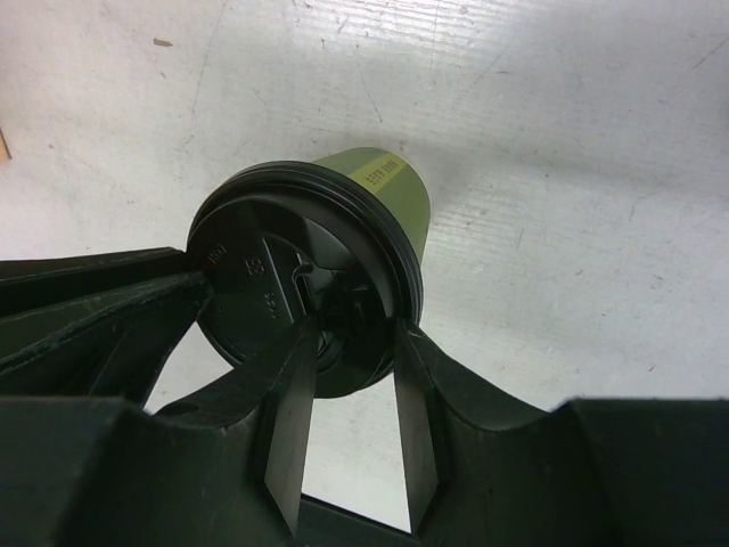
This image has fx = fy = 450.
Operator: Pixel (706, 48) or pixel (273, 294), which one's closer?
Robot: pixel (273, 294)
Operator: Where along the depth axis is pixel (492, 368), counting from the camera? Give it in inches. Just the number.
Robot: 11.0
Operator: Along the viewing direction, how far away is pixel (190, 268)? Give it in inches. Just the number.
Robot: 6.3
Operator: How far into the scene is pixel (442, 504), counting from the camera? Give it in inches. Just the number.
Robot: 2.7
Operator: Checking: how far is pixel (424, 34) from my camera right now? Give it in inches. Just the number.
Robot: 8.2
